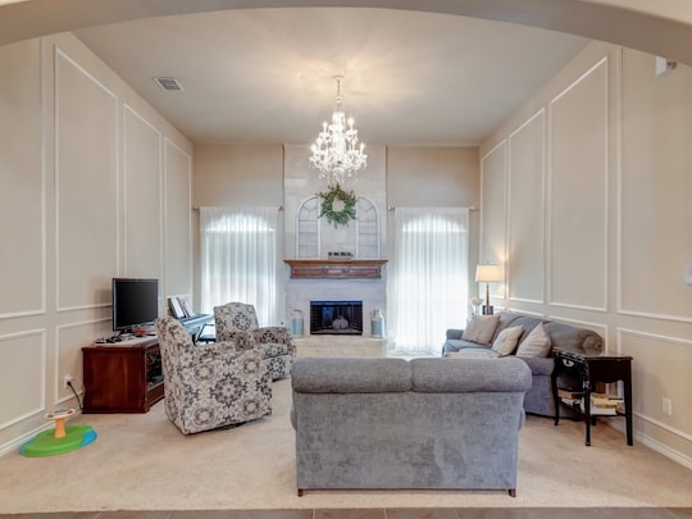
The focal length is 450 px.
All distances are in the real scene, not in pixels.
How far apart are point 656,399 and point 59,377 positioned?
4760 millimetres

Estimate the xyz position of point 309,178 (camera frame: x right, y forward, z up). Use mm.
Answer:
(-601, 7429, 1330)

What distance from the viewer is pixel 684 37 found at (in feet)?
7.71

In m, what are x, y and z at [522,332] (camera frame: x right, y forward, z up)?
(1.79, 4.59, -0.74)

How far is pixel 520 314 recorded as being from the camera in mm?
5610

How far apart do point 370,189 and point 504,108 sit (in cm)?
246

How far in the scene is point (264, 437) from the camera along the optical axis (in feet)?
11.8

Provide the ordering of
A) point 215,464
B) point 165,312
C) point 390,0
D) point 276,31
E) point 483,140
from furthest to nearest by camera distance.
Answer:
point 483,140, point 165,312, point 276,31, point 215,464, point 390,0

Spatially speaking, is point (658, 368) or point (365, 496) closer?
point (365, 496)

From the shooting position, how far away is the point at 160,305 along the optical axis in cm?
595

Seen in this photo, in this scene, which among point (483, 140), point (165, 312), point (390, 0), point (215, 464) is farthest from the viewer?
point (483, 140)

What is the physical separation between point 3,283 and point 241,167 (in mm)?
4628

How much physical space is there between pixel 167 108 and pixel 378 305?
4208 millimetres

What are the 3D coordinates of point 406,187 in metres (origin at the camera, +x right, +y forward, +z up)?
(1.02, 7.54, 1.20)

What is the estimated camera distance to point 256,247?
7351 millimetres

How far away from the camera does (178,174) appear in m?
6.81

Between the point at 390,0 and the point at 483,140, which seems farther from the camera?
the point at 483,140

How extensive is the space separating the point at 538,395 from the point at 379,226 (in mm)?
4086

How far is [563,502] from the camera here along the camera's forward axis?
2559 mm

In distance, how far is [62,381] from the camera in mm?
3879

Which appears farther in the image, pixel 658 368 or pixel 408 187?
pixel 408 187

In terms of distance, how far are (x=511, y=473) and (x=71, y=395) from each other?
3674 mm

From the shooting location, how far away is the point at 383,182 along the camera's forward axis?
7.48m
